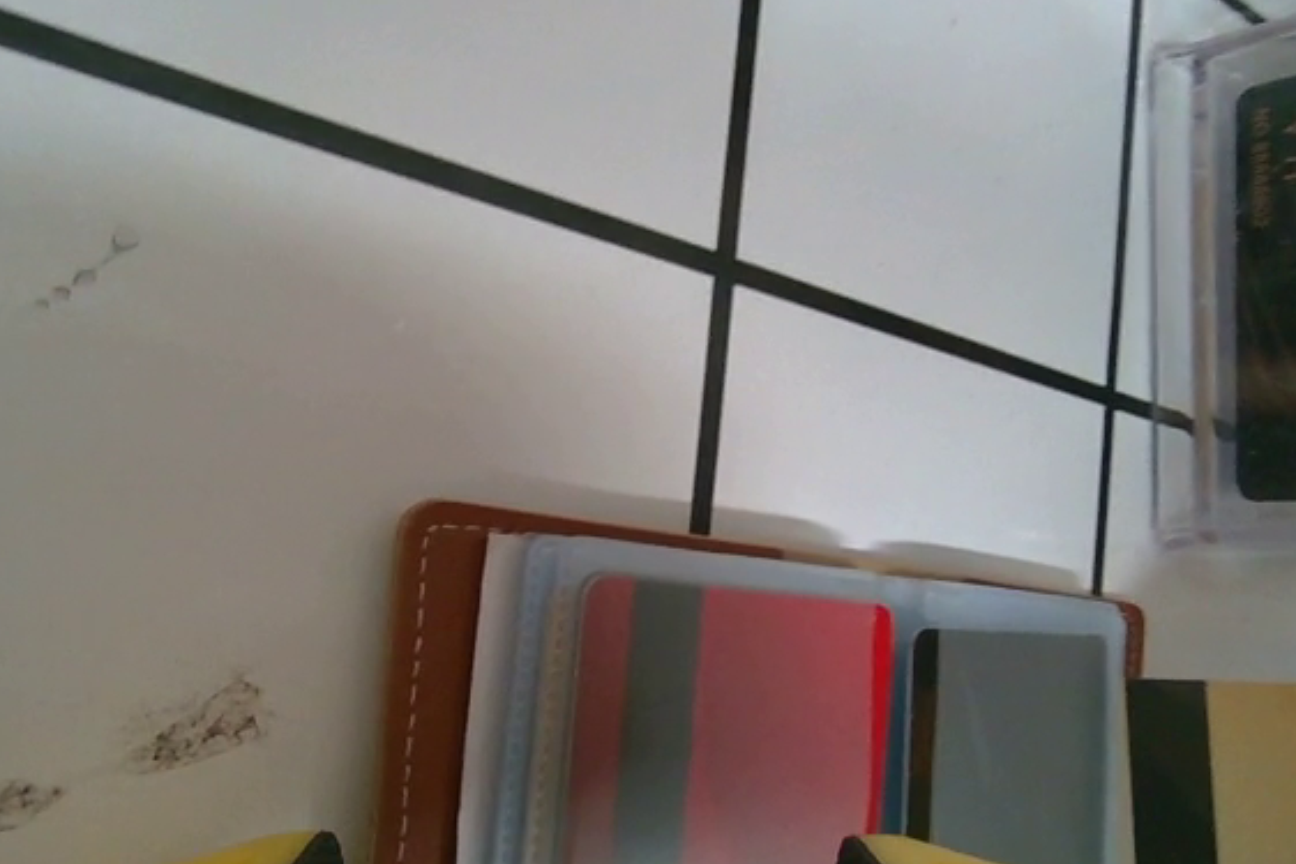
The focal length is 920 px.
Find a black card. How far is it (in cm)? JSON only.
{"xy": [1276, 275], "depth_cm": 19.1}
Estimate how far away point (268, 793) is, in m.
0.105
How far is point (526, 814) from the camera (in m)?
0.109
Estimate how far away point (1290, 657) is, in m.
0.221
